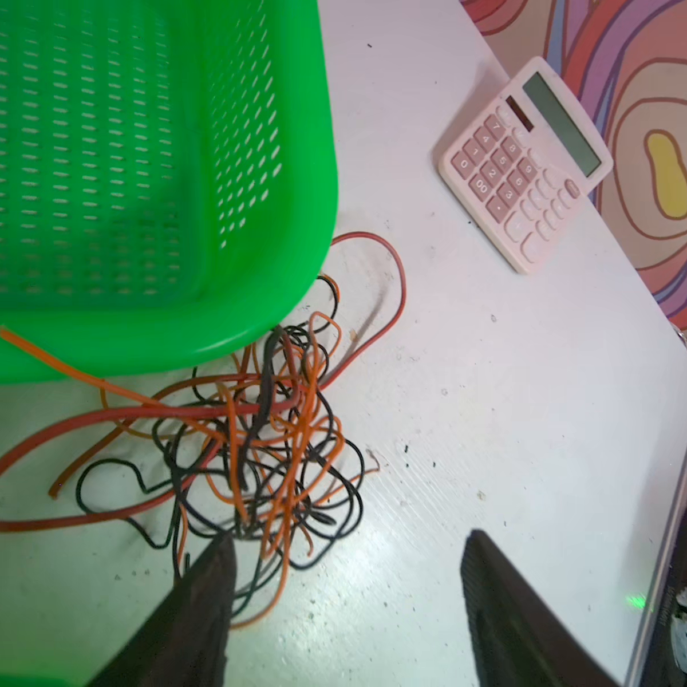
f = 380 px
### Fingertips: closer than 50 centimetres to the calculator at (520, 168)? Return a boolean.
true

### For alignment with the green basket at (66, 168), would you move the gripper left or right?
left

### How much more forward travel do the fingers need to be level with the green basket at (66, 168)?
about 14.3 centimetres

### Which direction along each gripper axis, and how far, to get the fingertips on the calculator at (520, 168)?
right by 14.7 centimetres / up by 6.2 centimetres / forward by 28.5 centimetres

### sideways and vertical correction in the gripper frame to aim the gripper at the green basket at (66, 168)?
left by 13.6 centimetres / up by 7.3 centimetres

